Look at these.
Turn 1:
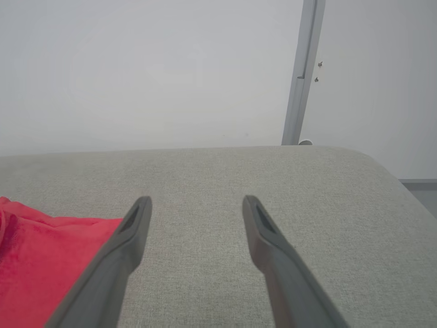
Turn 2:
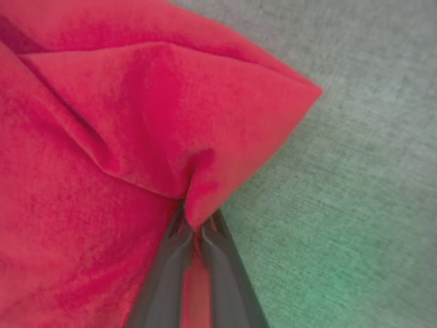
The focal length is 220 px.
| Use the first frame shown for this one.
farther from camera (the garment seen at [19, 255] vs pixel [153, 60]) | Pixel [153, 60]. |
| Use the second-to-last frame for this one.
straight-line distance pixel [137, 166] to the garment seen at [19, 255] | 24.2 centimetres. |
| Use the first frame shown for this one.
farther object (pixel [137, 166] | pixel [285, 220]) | Pixel [137, 166]. |
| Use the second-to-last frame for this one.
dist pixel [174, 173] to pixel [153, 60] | 33.8 centimetres. |
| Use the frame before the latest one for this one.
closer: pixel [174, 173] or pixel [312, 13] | Pixel [174, 173]. |
